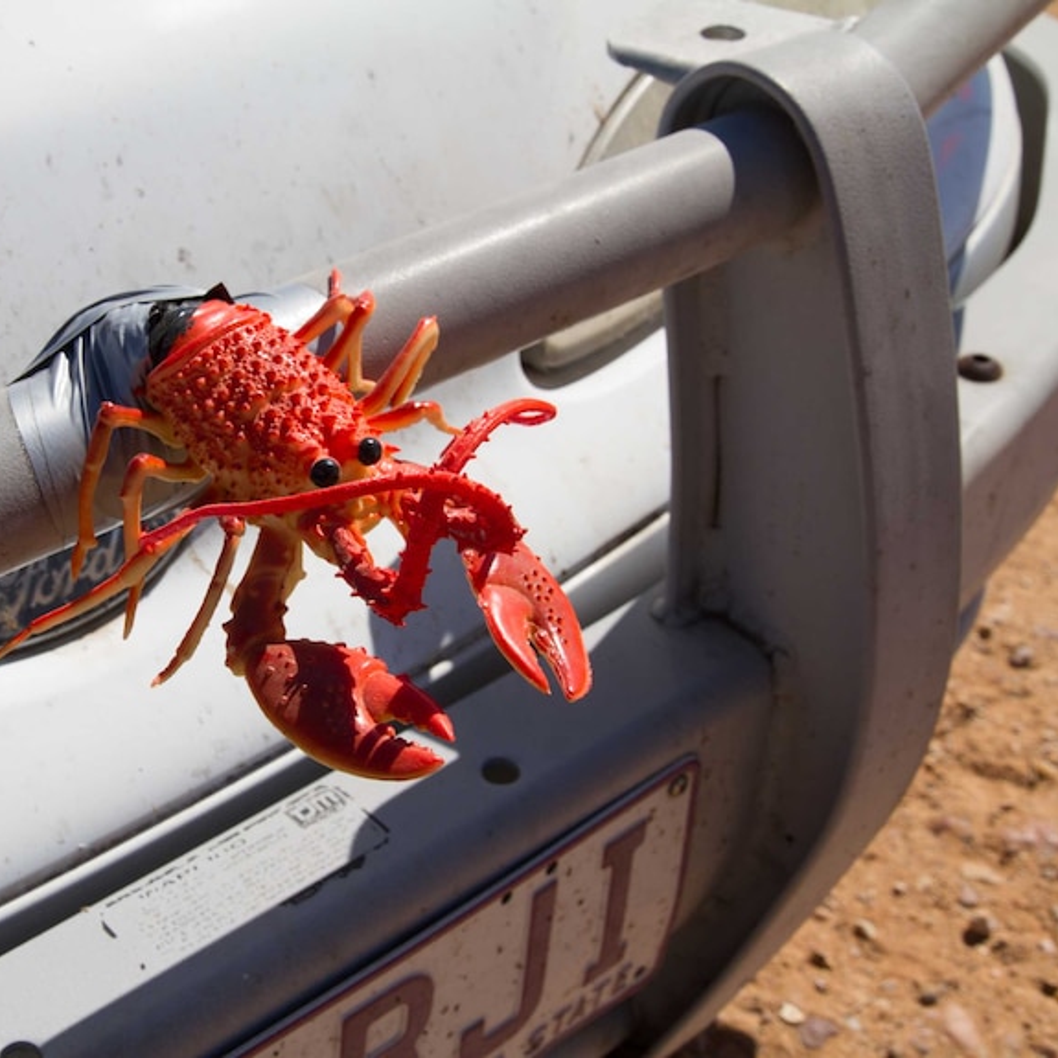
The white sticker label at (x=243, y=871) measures 1.5 inches across.
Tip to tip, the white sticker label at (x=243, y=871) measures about 5.0 inches.
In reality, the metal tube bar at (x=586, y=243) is 2.2 inches wide.
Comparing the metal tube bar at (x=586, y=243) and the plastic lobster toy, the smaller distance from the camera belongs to the plastic lobster toy.
